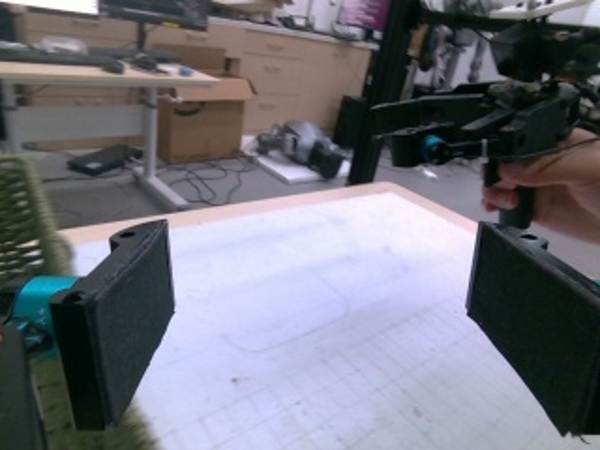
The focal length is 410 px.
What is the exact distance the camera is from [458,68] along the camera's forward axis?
12.028 feet

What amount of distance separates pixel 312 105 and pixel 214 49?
102.0 centimetres

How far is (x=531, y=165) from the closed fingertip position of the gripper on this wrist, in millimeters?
213

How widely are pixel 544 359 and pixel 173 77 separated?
164.2cm

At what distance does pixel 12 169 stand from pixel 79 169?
2.061m

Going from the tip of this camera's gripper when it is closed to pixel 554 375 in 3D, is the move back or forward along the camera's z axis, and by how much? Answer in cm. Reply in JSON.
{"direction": "back", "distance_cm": 3.9}

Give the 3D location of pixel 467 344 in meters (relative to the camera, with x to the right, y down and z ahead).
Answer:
(0.168, 0.120, 0.415)

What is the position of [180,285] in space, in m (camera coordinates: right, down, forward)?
(-0.123, 0.063, 0.414)

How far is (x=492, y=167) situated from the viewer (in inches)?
11.10

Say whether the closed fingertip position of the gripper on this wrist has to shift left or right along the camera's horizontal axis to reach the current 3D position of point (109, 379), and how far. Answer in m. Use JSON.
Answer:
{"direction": "left", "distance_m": 0.036}

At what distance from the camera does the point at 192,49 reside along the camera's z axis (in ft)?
8.380

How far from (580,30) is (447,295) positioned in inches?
12.20

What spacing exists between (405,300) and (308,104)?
3.103 meters

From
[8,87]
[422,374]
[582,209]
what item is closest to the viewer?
[582,209]

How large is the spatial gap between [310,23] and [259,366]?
3494mm

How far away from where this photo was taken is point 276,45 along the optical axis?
2955 millimetres

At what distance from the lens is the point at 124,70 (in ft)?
4.884

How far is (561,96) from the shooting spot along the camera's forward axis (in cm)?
25.6

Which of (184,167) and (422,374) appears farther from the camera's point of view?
(184,167)

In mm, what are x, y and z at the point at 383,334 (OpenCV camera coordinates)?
(81, 108, 405)

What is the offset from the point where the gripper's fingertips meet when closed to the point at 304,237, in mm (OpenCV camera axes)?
(1, 9, 443)

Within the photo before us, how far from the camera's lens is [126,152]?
7.556 feet

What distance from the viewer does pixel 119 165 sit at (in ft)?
7.306

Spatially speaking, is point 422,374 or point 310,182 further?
point 310,182

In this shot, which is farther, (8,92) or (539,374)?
(8,92)

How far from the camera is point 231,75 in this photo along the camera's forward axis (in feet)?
8.787

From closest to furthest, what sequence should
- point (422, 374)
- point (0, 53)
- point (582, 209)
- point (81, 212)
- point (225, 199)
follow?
point (582, 209) → point (422, 374) → point (0, 53) → point (81, 212) → point (225, 199)
